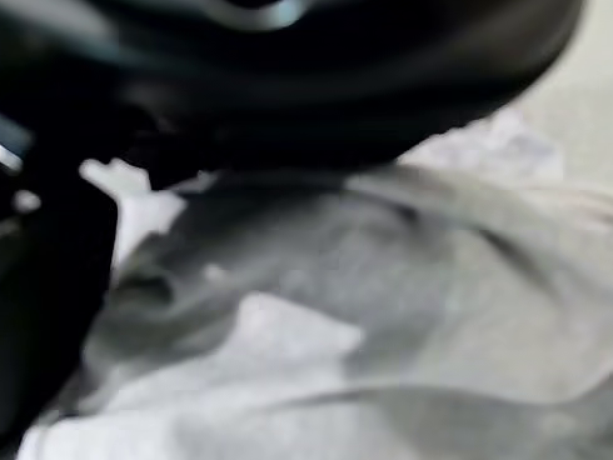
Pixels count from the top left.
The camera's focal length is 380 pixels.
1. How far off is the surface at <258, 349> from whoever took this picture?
7.4 centimeters.
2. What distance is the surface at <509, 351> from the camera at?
9.8 centimeters.
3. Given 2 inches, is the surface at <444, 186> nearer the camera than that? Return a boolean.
False
